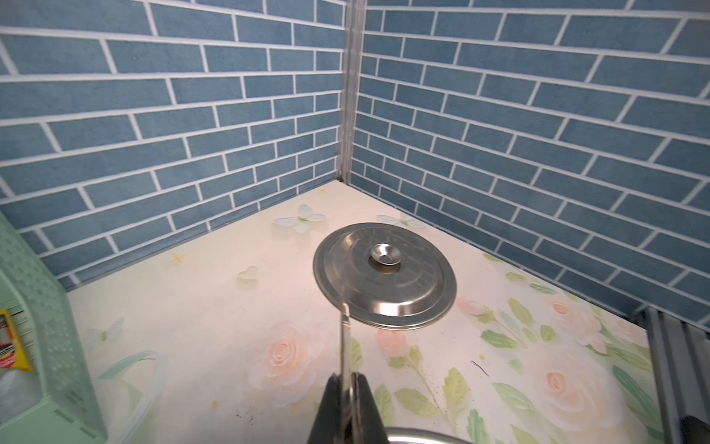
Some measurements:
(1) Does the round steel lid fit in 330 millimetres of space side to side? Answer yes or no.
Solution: yes
